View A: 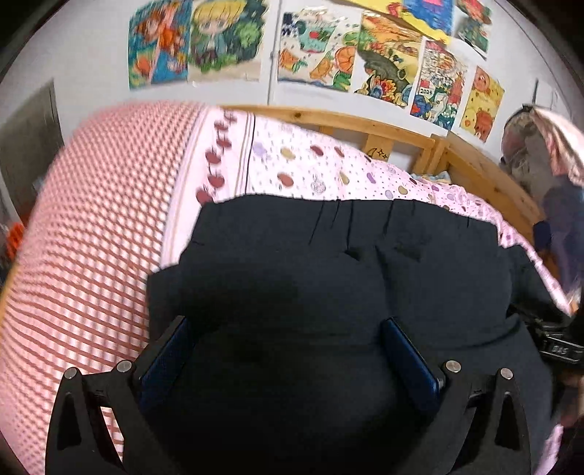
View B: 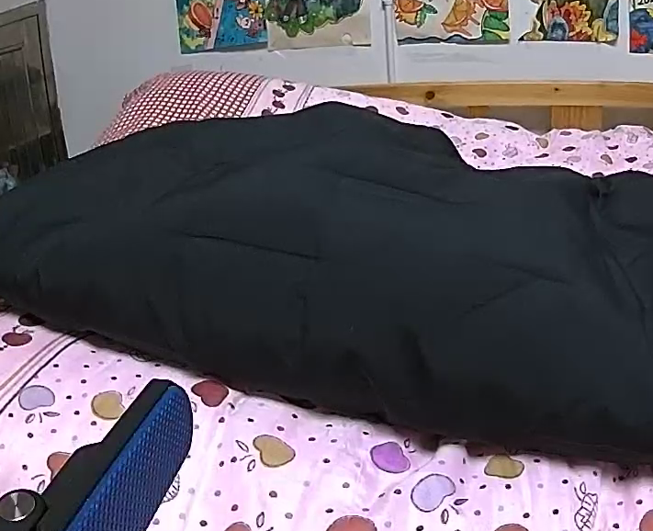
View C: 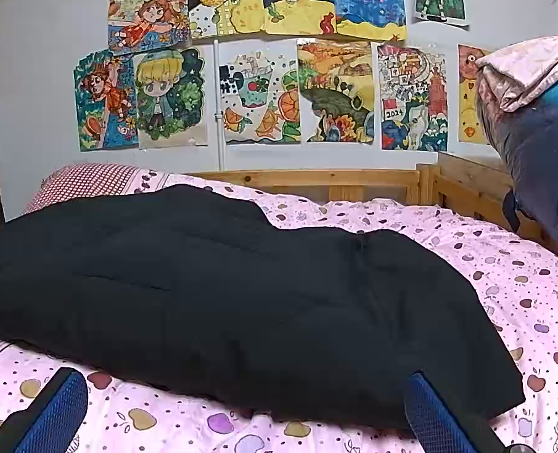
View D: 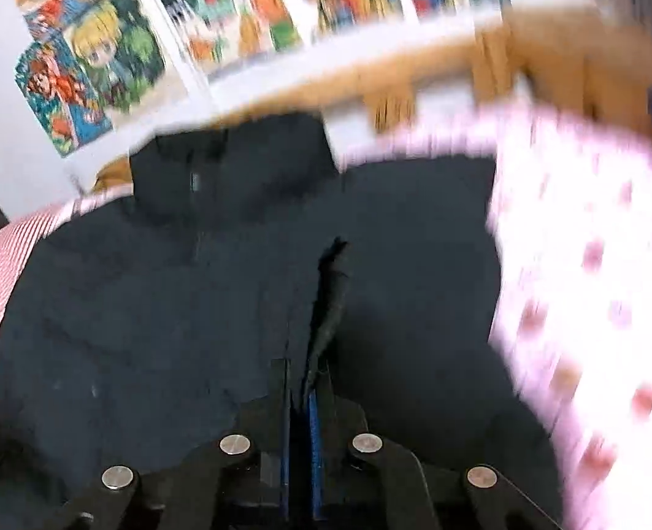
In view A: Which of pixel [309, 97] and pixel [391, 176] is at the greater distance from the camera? pixel [309, 97]
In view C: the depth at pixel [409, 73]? about 1.199 m
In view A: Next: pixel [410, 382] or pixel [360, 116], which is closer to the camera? pixel [410, 382]
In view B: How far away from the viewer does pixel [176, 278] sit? about 0.271 m
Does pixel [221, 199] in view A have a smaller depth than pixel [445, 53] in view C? yes
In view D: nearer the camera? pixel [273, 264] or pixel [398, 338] pixel [398, 338]
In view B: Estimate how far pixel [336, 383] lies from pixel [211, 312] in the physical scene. about 0.067 m
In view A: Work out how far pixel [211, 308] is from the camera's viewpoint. about 0.118 m
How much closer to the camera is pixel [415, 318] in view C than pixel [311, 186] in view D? 0.069 m
